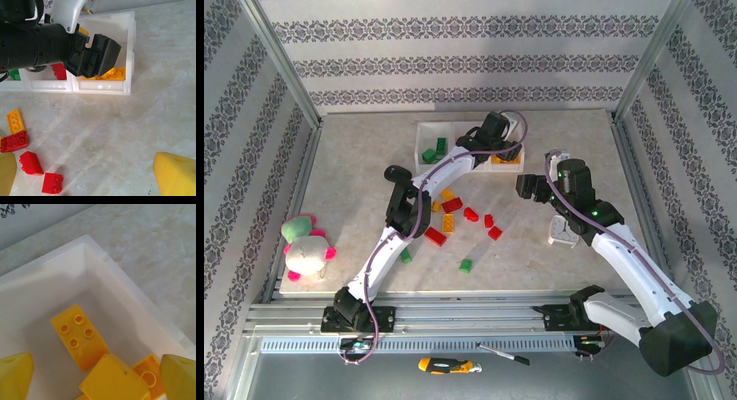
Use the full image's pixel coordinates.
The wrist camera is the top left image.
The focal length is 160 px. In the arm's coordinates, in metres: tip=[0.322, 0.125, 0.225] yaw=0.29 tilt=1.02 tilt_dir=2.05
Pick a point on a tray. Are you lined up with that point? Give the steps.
Tray: pixel (100, 88)
Spot straight below the gripper: (121, 183)
Offset right in the picture ≈ -0.017 m
Offset up in the picture ≈ 0.171 m
Picture right, in the arm's axes = (cos(yaw), sin(yaw)) = (cos(0.29), sin(0.29)) = (0.958, 0.286)
Picture up, in the arm's axes = (-sin(yaw), cos(yaw)) = (-0.286, 0.958)
Move = offset right * picture right + offset up * picture up = -0.017 * (0.958, 0.286) + 0.171 * (-0.286, 0.958) = (-0.065, 0.159) m
Goal = tip + move = (0.322, 0.125) + (-0.065, 0.159) = (0.257, 0.284) m
Length of the move = sqrt((-0.065)^2 + 0.159^2) = 0.172 m
Lined up (within 0.02 m)? 0.172 >= 0.02, so no
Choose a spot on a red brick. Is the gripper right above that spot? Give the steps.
Red brick: pixel (59, 71)
Spot straight below the gripper: (121, 183)
Offset right in the picture ≈ -0.112 m
Offset up in the picture ≈ 0.239 m
Picture right, in the arm's axes = (cos(yaw), sin(yaw)) = (cos(0.29), sin(0.29)) = (0.958, 0.286)
Picture up, in the arm's axes = (-sin(yaw), cos(yaw)) = (-0.286, 0.958)
Move = offset right * picture right + offset up * picture up = -0.112 * (0.958, 0.286) + 0.239 * (-0.286, 0.958) = (-0.176, 0.197) m
Goal = tip + move = (0.322, 0.125) + (-0.176, 0.197) = (0.146, 0.322) m
Length of the move = sqrt((-0.176)^2 + 0.197^2) = 0.264 m
Lined up (within 0.02 m)? 0.264 >= 0.02, so no
